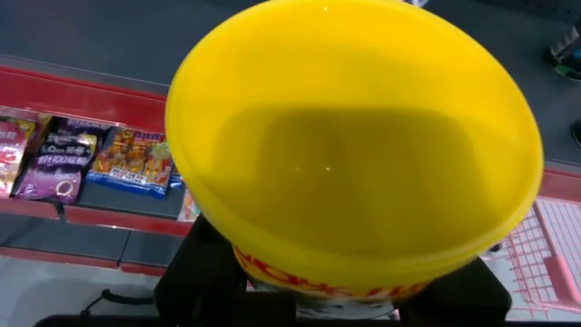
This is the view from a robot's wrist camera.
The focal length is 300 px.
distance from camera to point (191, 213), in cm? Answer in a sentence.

From where the picture was taken, point (191, 213) is about 64.2 centimetres away.

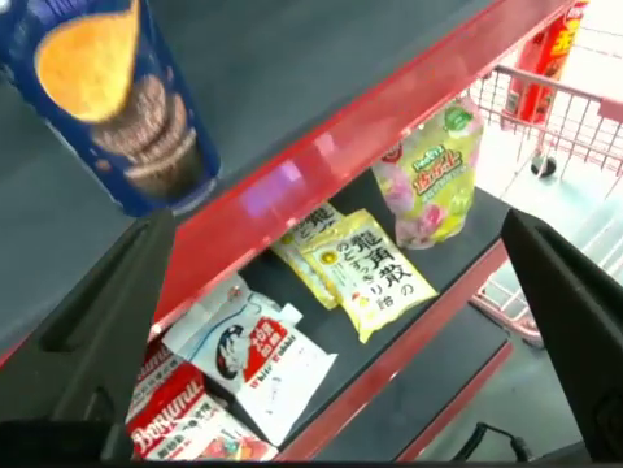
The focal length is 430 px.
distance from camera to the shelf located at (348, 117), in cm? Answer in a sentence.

From where the picture was taken, the shelf located at (348, 117) is about 26.0 centimetres away.

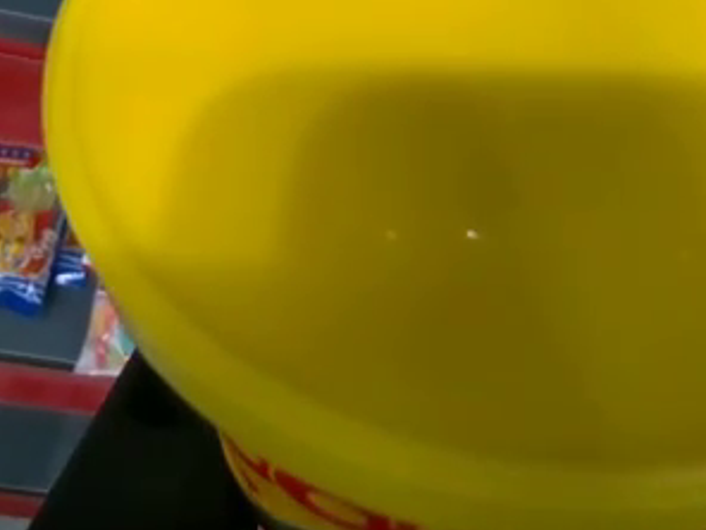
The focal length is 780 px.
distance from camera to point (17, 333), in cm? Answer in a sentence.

From where the picture was taken, point (17, 333) is about 63.7 centimetres away.

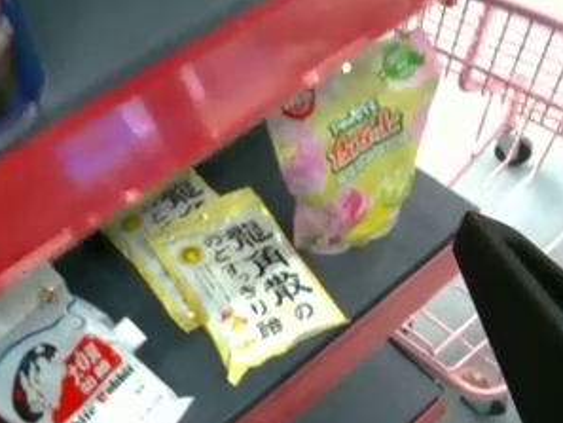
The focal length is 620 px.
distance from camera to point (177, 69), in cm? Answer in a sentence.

From where the picture was taken, point (177, 69) is about 23.3 centimetres away.

